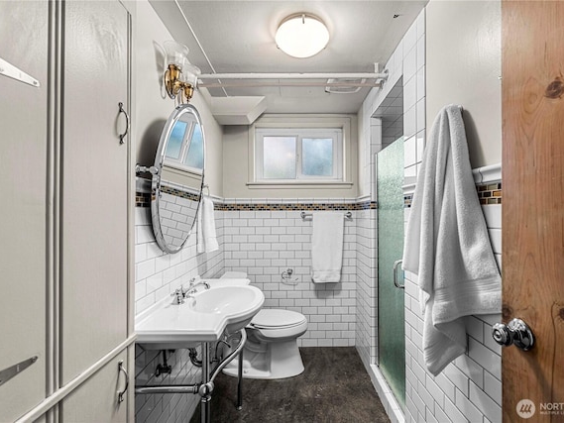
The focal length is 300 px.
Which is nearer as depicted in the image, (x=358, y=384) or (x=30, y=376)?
(x=30, y=376)

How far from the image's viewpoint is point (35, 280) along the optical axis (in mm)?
675

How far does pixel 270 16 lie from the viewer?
1540 millimetres

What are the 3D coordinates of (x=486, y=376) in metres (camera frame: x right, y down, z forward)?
(0.69, 0.56, 0.99)

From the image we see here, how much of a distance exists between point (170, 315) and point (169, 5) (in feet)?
4.90

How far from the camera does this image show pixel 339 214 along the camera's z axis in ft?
9.59

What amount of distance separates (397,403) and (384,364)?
1.13 ft

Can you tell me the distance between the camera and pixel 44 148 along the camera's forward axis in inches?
27.6

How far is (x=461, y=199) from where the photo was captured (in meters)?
1.01

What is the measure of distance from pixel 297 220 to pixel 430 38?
6.20 ft

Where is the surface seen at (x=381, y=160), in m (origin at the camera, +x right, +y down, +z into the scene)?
(0.78, -0.40, 2.33)

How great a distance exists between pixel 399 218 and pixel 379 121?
96cm

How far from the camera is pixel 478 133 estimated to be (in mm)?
1049

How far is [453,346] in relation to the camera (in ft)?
3.56

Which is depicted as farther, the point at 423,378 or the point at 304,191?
the point at 304,191

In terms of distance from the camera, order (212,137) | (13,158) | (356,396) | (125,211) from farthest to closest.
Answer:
(212,137), (356,396), (125,211), (13,158)

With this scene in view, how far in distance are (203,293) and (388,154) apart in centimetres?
159

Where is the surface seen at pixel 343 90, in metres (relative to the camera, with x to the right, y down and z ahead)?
(0.50, -0.98, 2.42)

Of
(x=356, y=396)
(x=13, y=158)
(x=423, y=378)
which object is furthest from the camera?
(x=356, y=396)

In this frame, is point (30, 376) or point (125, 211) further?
point (125, 211)

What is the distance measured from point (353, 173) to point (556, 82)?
238 cm

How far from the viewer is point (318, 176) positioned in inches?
121

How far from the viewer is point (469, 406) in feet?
3.54
